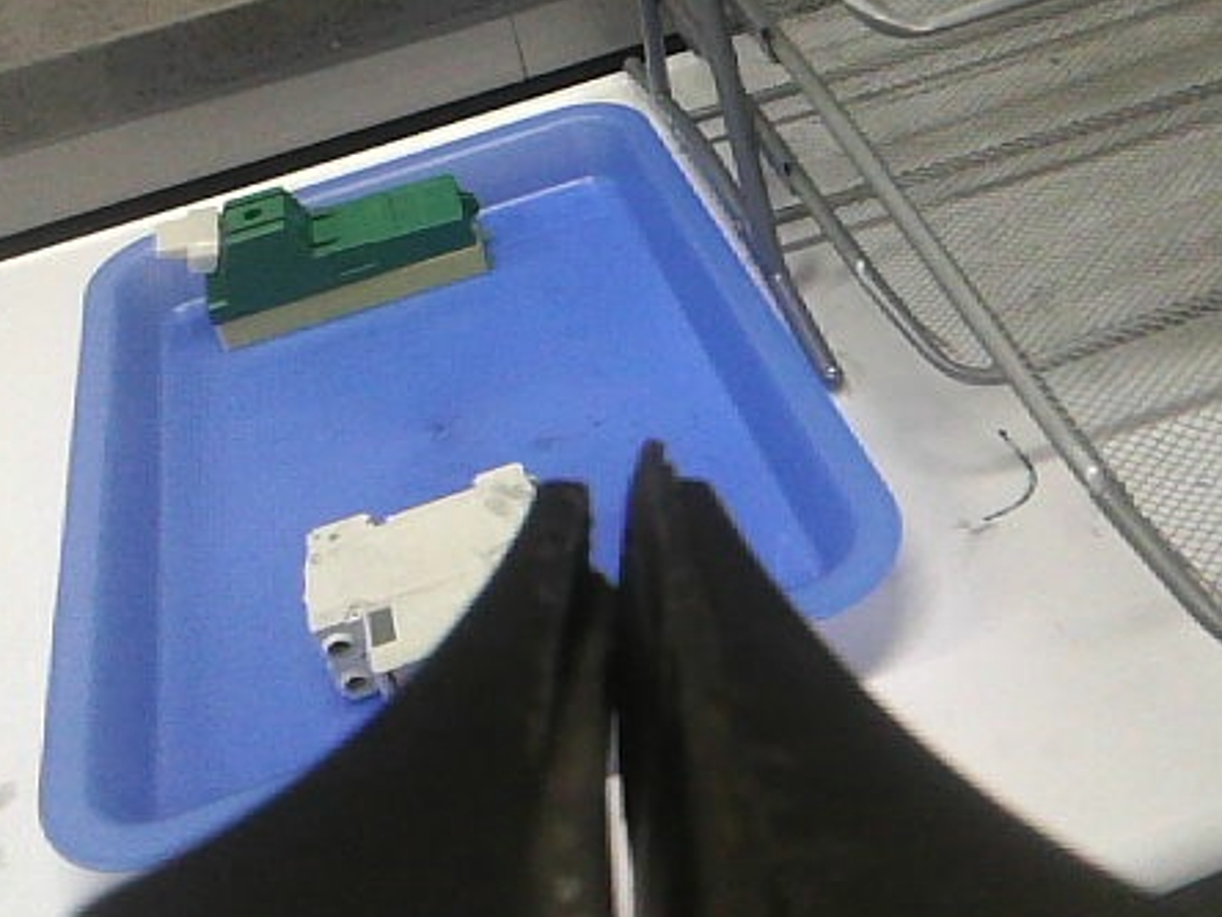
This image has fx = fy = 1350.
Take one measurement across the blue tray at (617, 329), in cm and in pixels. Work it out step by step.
Physical size ~ 25.6 cm
Edge pixels: (61, 584), (776, 320)
Apparent size = sqrt((776 - 61)**2 + (584 - 320)**2) = 762 px
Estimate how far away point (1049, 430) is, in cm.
31.1
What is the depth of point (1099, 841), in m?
0.34
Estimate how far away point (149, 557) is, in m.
0.48
